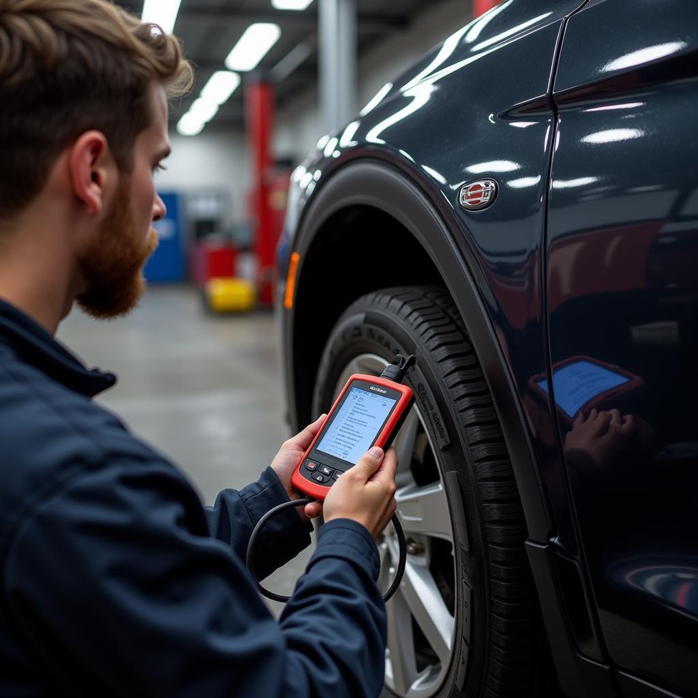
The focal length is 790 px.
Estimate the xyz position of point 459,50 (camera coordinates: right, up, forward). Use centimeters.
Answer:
(20, 54, 143)

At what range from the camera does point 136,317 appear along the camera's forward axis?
32.1 feet

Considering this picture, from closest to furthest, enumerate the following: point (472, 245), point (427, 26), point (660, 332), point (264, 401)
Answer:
point (660, 332) → point (472, 245) → point (264, 401) → point (427, 26)

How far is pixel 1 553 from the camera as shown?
64 cm

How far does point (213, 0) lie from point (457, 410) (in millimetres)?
10034

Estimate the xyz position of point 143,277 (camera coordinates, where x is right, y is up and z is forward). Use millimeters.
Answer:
(-267, 92, 1028)

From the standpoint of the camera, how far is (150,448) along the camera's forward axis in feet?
2.53

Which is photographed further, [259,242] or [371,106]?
[259,242]

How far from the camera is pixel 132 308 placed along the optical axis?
1009 millimetres

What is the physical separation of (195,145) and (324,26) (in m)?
12.9

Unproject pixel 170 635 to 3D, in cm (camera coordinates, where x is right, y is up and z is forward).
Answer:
(-15, -24, 67)

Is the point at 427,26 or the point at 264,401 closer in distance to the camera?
the point at 264,401

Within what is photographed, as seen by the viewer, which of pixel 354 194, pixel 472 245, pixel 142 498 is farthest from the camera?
pixel 354 194

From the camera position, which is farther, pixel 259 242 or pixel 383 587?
pixel 259 242

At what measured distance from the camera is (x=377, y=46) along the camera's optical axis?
12461 millimetres

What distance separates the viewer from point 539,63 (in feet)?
3.84

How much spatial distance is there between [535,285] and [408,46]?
10982mm

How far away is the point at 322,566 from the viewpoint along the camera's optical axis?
890 mm

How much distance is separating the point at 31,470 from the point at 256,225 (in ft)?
36.9

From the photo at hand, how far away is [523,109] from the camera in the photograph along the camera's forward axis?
117cm

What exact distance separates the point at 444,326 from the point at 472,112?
360 mm

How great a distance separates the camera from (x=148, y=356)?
6633mm

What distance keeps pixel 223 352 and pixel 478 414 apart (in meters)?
5.86
